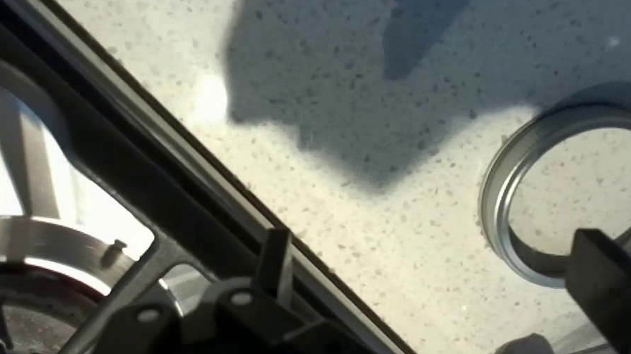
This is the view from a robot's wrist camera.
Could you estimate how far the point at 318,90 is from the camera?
21 centimetres

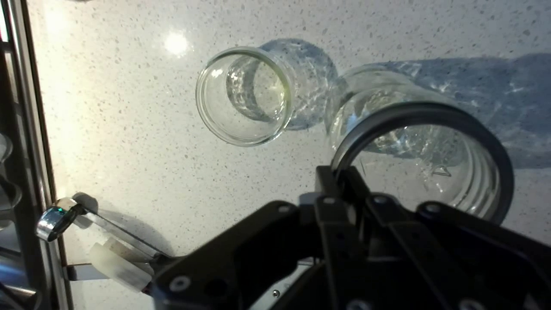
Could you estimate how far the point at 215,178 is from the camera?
37 centimetres

